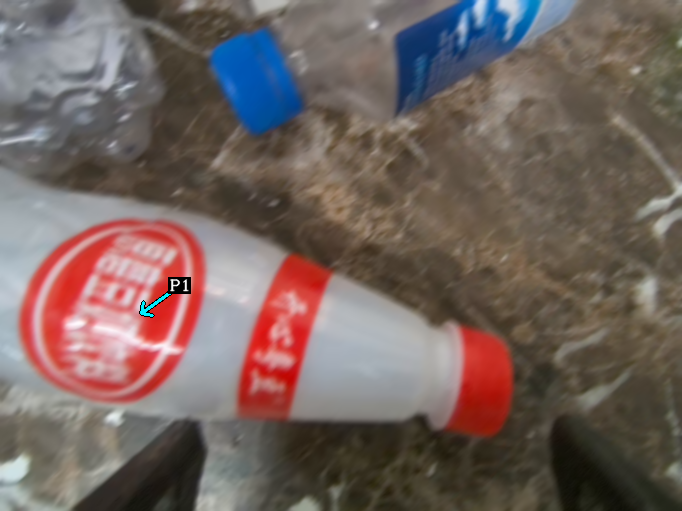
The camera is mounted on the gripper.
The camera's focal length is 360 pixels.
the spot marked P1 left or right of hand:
left
